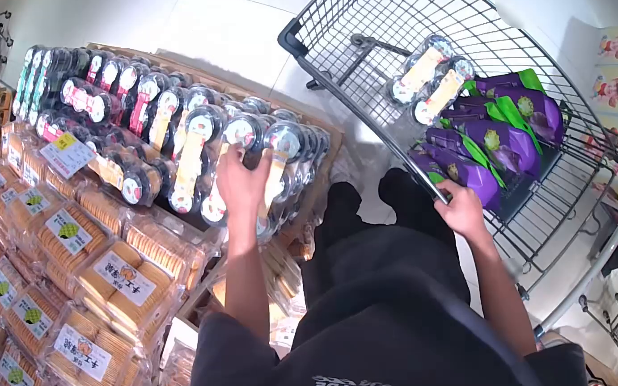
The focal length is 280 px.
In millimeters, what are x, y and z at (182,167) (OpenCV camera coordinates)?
(-290, -66, 586)

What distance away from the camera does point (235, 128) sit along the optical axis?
548mm

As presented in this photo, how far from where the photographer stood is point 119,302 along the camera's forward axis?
1.195 feet

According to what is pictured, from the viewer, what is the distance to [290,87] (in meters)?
1.231

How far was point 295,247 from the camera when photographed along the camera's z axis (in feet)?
2.989

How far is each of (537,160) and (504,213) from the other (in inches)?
6.51

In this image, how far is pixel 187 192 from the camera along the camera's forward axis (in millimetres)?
599

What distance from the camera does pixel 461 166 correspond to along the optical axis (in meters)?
0.550

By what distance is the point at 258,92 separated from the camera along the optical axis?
3.984 feet

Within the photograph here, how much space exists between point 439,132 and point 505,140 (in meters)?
0.242

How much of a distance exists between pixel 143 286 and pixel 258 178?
0.294 m

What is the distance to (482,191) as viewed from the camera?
532mm

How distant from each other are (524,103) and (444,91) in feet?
0.786

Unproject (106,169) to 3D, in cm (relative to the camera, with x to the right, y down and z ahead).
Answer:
(-46.7, -7.2, 51.1)

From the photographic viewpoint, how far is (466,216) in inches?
16.78

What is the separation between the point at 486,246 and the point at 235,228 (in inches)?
16.74

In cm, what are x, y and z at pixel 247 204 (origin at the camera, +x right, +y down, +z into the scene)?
(-10.0, 1.7, 44.3)
